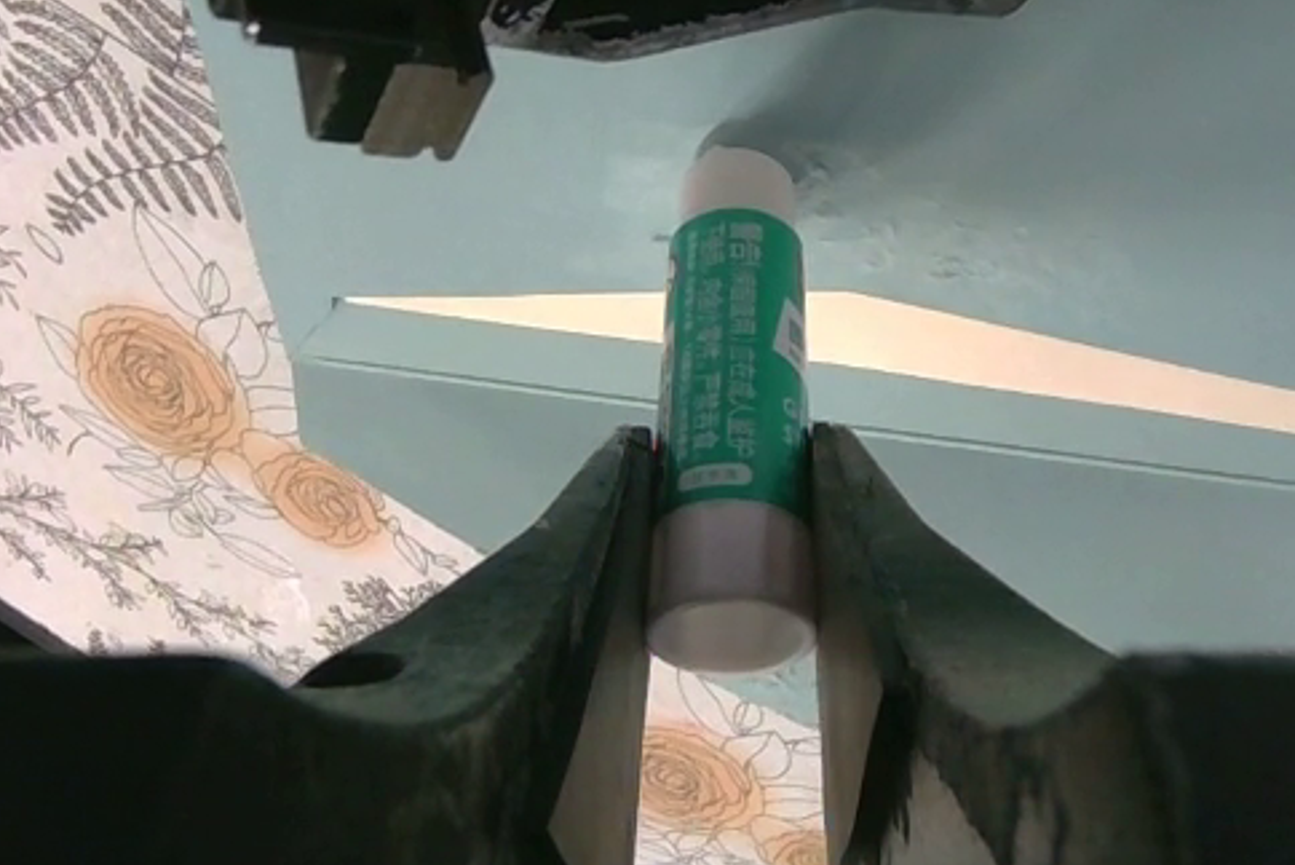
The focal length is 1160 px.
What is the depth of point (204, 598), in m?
0.282
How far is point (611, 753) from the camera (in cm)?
9.9
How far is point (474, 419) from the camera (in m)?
0.226
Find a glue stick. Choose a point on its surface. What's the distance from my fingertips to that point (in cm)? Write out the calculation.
Where the fingertips would meet: at (732, 445), depth ≈ 14.9 cm
Glue stick: at (731, 558), depth ≈ 12.6 cm
Ahead = object depth − fingertip depth = 12.6 − 14.9 = -2.3 cm
Right of the fingertips ≈ 0.0 cm
Down from the fingertips ≈ 0.9 cm
Straight-line distance = √(ahead² + right² + down²) = √((-2.3)² + 0.0² + 0.9²) = 2.5 cm
